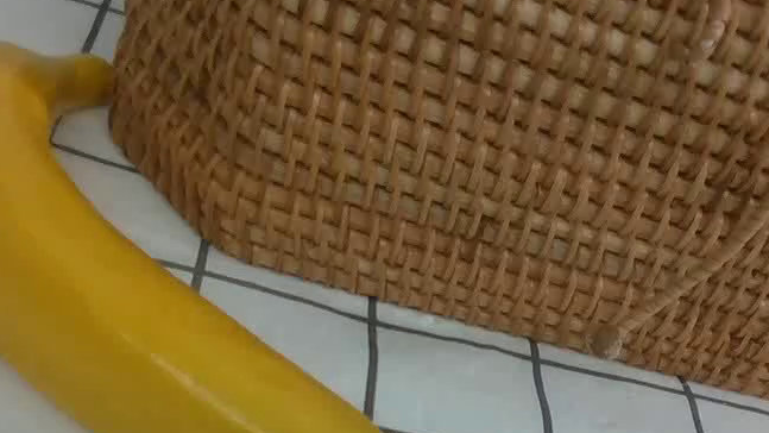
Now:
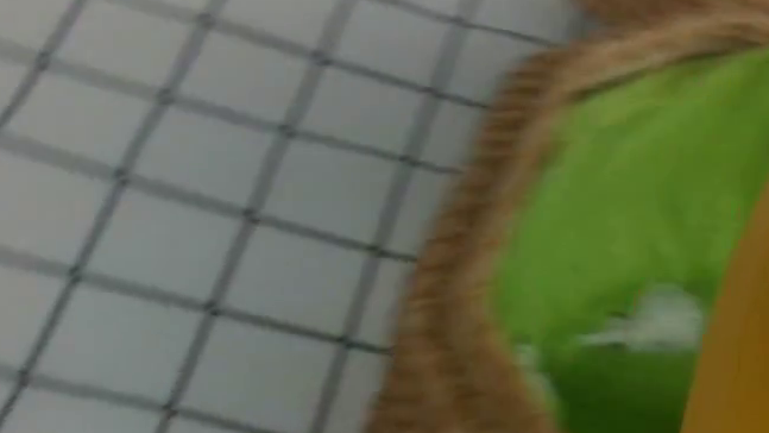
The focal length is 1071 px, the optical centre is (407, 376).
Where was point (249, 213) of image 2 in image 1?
out of view
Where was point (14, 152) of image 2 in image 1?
out of view
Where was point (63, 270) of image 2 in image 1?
out of view
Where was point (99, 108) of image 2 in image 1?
out of view
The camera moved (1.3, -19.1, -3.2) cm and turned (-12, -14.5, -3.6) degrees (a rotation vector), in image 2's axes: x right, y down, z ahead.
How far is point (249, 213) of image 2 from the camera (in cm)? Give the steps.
Same point in image 1: out of view, so can't triangulate
Depth ≈ 39.6 cm
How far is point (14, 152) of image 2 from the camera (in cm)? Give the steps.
Same point in image 1: out of view, so can't triangulate
Depth ≈ 39.3 cm
